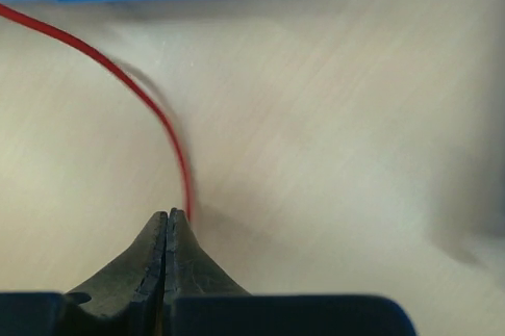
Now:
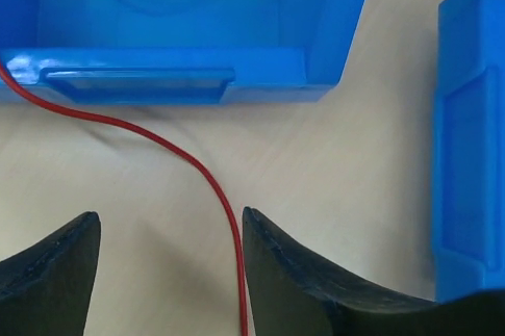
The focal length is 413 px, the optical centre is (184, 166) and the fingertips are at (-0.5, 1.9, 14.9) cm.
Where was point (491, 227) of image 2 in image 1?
out of view
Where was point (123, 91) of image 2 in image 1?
out of view
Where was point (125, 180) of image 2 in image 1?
[132, 101]
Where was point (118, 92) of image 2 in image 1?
out of view
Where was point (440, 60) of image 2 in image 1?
out of view
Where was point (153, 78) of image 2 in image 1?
out of view
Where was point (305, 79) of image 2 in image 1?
out of view
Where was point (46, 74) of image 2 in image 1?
out of view
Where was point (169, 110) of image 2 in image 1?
[183, 7]
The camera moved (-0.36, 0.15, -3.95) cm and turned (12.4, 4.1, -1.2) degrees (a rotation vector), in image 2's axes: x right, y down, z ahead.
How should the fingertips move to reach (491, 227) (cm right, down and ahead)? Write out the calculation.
In image 1: out of view, so can't triangulate
Depth ~ 14.4 cm
Right of the camera ~ 10.9 cm
Down from the camera ~ 2.2 cm
Offset = (right, down, depth) - fingertips = (10.9, 2.2, 14.4) - (-0.5, 1.9, 14.9) = (11.4, 0.3, -0.5) cm
Would closing now pinch that exact spot? no
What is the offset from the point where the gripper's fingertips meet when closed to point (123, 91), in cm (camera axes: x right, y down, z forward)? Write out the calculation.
In image 1: out of view, so can't triangulate
Depth ~ 17.1 cm
Right of the camera = (x - centre x) * depth / focal length = (123 - 184) * 17.1 / 413 = -2.5 cm
Down from the camera = (y - centre y) * depth / focal length = (91 - 166) * 17.1 / 413 = -3.1 cm
Offset = (right, down, depth) - fingertips = (-2.5, -3.1, 17.1) - (-0.5, 1.9, 14.9) = (-2.0, -5.0, 2.2) cm
Would closing now pinch that exact spot? no
